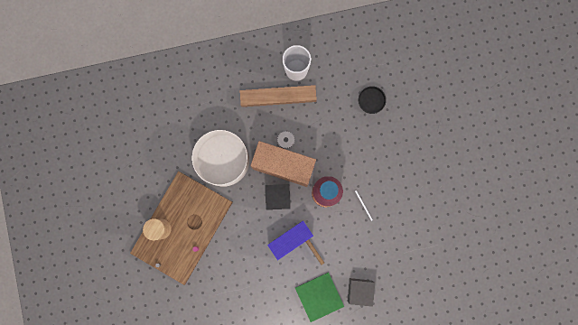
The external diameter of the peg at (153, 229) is 37 millimeters.
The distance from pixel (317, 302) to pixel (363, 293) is 89 millimeters.
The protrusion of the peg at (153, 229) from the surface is 57 millimeters.
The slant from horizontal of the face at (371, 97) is 0 degrees.
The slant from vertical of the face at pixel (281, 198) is 90 degrees.
